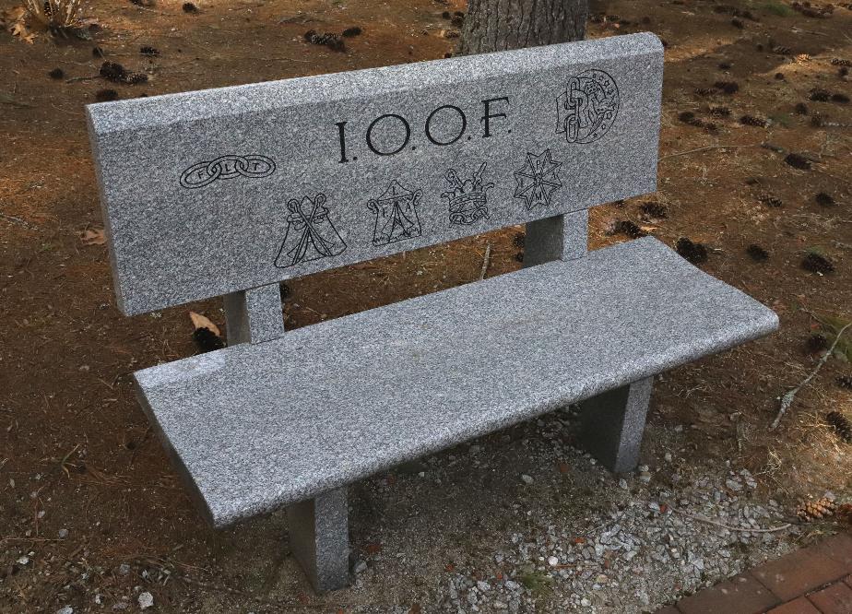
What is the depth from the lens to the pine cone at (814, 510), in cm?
307.4
